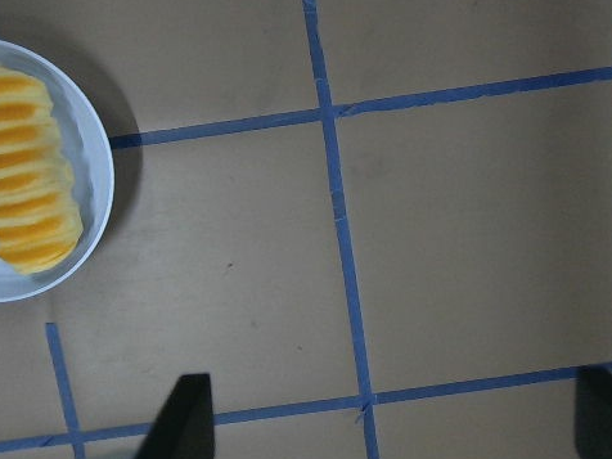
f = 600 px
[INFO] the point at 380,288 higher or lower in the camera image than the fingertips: higher
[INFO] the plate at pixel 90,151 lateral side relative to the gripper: left
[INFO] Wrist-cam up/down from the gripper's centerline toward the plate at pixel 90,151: up
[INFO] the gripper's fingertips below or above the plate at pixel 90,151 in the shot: below
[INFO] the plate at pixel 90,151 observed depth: 0.465 m
